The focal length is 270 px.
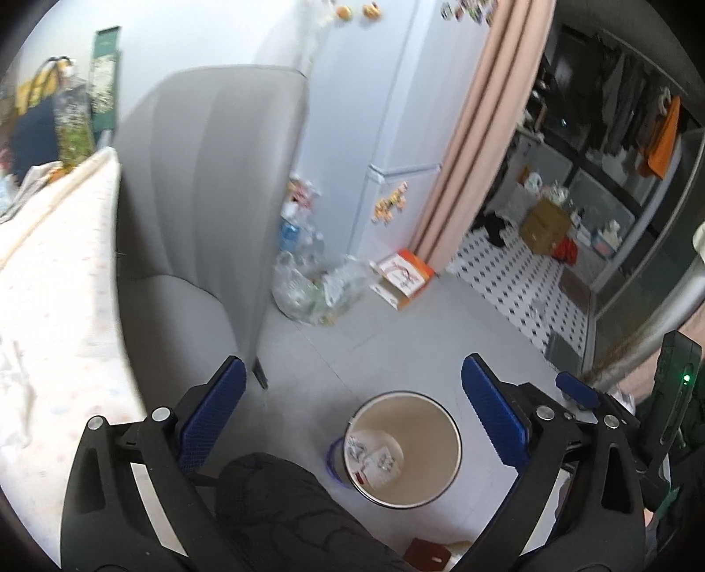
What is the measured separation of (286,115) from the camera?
304 millimetres

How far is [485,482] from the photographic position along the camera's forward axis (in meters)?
0.71

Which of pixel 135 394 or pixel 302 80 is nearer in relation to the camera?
pixel 135 394

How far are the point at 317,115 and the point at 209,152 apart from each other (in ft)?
2.14

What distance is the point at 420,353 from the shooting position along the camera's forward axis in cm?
108.4

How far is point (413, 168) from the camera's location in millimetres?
932

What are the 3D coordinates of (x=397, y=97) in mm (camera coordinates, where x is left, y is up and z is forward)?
(-132, 544, 653)

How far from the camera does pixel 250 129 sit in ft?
1.10

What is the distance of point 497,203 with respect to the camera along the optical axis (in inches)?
84.26

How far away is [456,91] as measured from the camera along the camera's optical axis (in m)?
0.77

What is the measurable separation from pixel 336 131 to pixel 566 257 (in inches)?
96.31

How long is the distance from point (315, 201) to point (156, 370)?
903 millimetres

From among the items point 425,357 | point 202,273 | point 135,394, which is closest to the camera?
point 135,394

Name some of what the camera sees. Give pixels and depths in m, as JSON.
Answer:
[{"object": "bin", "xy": [450, 445], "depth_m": 0.461}]

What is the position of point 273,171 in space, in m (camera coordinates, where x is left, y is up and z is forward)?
(0.096, 0.136, 0.304)

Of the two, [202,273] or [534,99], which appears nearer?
[202,273]

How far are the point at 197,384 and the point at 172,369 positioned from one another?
0.06 metres

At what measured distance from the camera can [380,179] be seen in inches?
33.19
